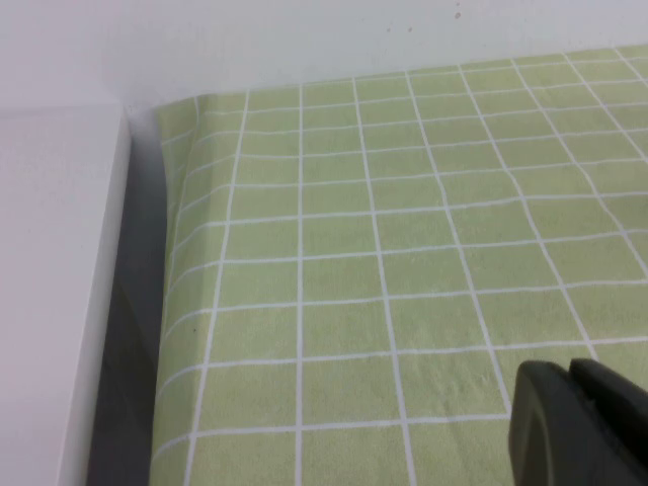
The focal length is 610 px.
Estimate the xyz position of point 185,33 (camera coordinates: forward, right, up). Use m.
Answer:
(0.536, -0.117, 0.190)

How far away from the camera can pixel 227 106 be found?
548 mm

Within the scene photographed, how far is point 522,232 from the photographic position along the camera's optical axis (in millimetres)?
381

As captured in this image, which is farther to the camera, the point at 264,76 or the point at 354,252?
the point at 264,76

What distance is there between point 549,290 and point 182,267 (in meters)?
0.222

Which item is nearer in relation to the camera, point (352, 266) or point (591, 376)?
point (591, 376)

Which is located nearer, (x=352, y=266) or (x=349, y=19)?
(x=352, y=266)

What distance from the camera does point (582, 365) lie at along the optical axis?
0.354 ft

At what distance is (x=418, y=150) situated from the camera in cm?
46.7

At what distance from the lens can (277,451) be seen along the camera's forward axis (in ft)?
0.909

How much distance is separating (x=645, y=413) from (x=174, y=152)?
497mm

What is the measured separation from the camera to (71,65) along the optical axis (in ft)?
1.787

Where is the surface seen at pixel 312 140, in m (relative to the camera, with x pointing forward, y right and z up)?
(0.491, -0.006, 0.090)

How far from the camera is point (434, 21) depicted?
55.2 centimetres

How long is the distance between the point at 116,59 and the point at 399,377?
15.78 inches

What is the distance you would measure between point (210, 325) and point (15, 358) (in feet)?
0.351

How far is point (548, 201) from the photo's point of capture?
404mm
